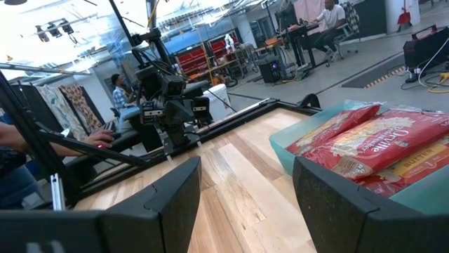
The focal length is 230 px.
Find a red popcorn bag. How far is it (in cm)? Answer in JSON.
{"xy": [351, 117], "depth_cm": 37.9}
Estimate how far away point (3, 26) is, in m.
4.048
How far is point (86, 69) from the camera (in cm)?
472.6
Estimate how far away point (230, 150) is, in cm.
60.2
